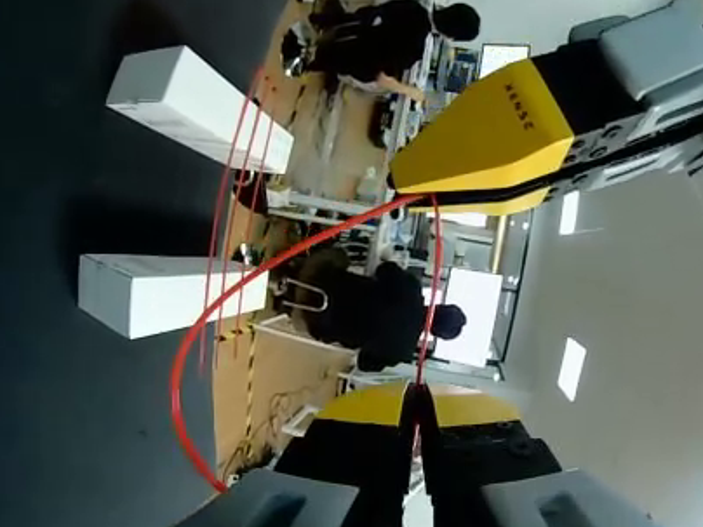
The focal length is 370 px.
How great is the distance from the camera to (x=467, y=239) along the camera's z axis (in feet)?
19.585

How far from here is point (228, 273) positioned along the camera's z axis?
47.1cm

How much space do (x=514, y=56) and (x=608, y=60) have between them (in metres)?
2.682

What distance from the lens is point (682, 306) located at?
61.59 inches

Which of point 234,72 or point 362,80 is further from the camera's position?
point 362,80

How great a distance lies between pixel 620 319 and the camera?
245.4 cm

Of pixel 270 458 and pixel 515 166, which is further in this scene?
pixel 270 458

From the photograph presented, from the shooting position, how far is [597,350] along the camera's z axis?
2769mm

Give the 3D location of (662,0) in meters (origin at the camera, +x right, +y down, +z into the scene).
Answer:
(2.358, -2.053, 1.511)

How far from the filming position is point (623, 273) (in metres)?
2.515

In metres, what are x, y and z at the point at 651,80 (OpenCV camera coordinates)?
(0.070, -0.042, 0.057)

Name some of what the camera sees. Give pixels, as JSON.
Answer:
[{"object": "tape", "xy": [178, 369]}]

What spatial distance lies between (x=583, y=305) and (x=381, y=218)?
278.4 cm

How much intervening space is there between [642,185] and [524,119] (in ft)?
10.903

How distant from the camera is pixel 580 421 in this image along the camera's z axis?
107.35 inches

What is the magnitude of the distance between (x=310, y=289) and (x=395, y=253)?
59.1 cm

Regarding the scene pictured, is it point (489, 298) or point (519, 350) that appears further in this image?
point (519, 350)

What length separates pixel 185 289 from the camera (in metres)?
0.387
